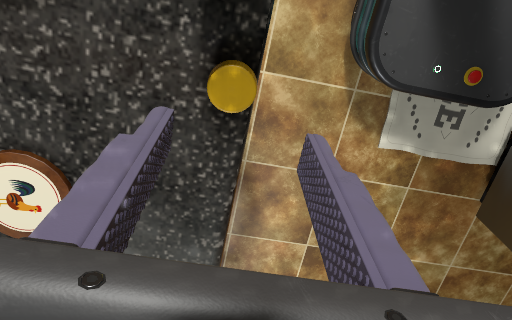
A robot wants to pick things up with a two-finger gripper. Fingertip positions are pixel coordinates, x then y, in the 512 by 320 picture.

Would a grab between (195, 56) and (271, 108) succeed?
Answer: Yes

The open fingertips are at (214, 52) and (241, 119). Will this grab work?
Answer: Yes

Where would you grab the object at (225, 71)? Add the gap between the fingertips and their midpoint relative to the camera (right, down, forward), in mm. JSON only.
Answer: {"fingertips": [[195, 80], [270, 89]], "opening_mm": 61, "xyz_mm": [-18, -61, 307]}

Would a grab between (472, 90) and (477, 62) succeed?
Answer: Yes

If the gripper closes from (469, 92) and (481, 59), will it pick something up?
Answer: Yes

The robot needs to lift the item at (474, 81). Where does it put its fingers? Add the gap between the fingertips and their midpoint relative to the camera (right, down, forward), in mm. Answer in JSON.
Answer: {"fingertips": [[471, 88], [476, 64]], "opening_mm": 60, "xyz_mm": [554, -212, 961]}

